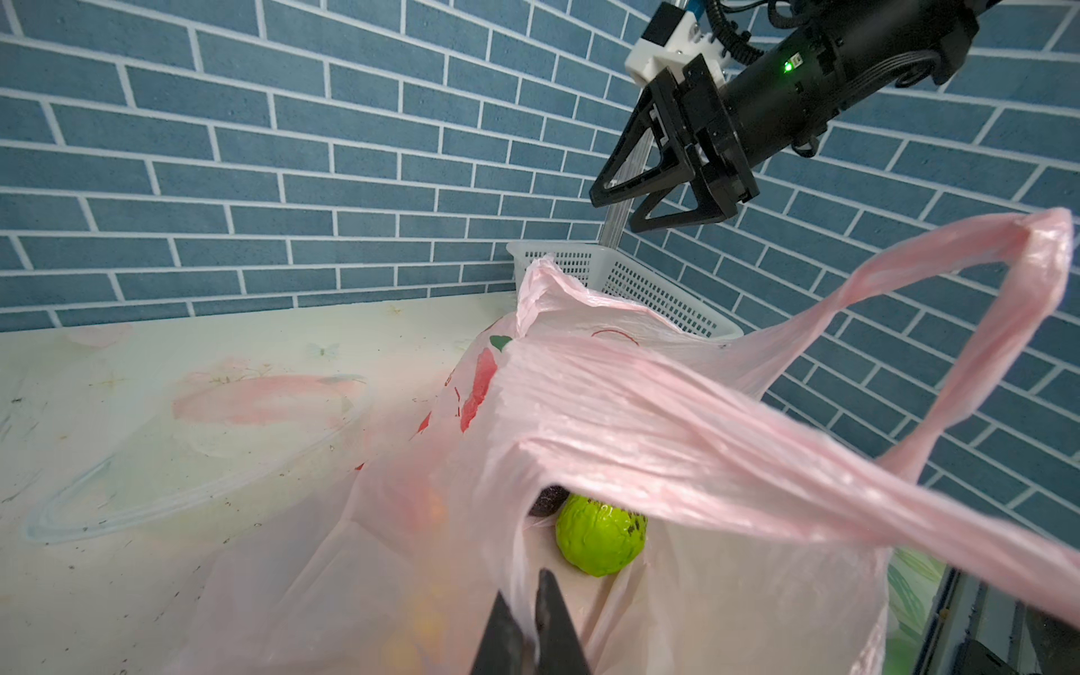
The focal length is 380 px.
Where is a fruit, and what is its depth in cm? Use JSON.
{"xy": [598, 530], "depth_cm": 28.2}
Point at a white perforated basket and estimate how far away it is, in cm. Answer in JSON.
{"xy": [594, 263], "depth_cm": 80.6}
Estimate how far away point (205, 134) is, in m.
0.440
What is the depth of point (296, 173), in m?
0.506
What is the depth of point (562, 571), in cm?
31.9
